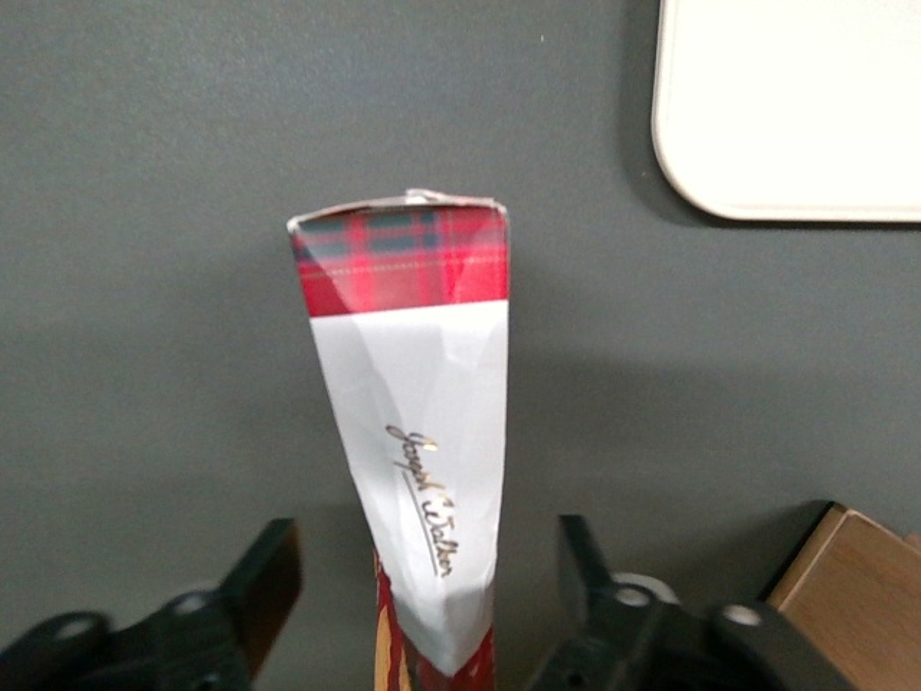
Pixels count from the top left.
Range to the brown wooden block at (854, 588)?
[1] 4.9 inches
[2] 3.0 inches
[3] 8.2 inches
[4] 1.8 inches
[3]
